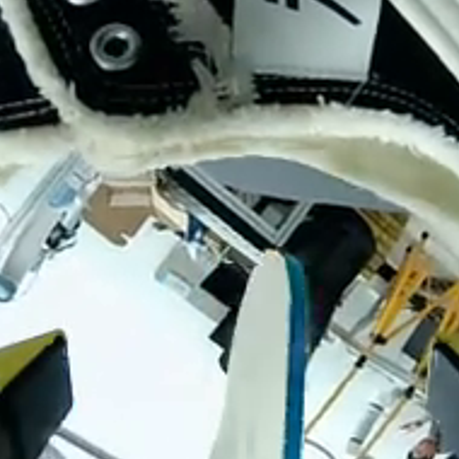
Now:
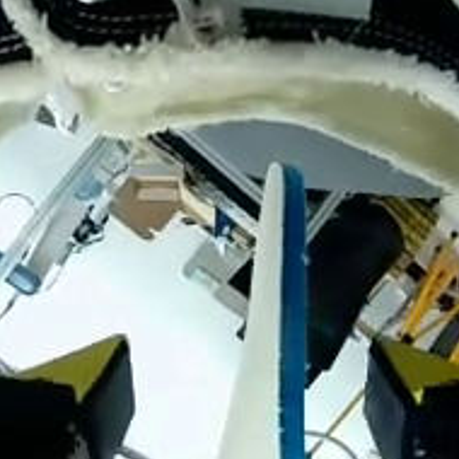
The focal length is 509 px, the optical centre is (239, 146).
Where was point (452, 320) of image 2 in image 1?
[425, 319]
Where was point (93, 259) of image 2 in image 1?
[65, 265]
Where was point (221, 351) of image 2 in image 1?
[195, 355]
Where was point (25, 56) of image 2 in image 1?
[52, 120]
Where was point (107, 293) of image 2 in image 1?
[80, 299]
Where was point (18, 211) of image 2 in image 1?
out of view
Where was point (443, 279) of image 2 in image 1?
[414, 279]
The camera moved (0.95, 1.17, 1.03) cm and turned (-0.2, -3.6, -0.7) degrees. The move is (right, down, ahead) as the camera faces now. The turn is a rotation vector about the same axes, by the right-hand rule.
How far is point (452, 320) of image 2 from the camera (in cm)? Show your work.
Match in image 1: (425, 319)
Lens distortion: too large to triangulate
Estimated depth ≈ 311.4 cm
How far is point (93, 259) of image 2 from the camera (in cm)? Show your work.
Match in image 1: (65, 265)
Lens distortion: too large to triangulate
Estimated depth ≈ 296.3 cm
